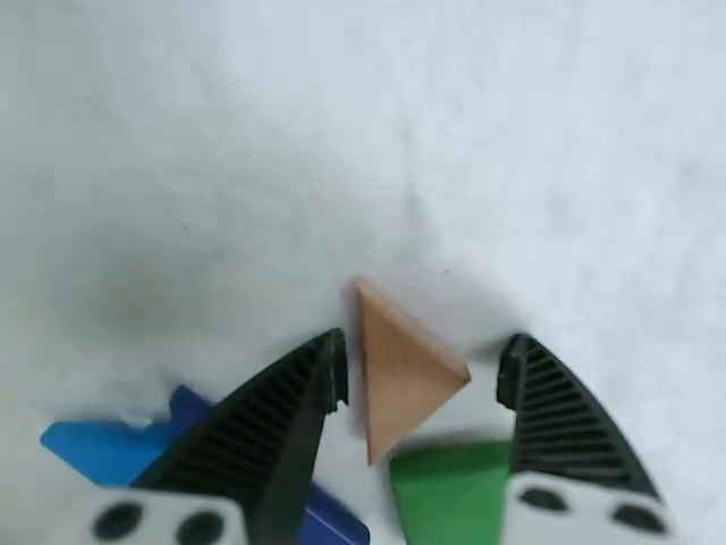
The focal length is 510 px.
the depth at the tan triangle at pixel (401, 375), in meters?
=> Depth: 0.118 meters.
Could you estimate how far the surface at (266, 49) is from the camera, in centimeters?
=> Roughly 9.7 centimeters.
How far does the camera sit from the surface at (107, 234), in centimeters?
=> The surface at (107, 234) sits about 11.2 centimeters away.
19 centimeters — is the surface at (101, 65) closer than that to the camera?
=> yes
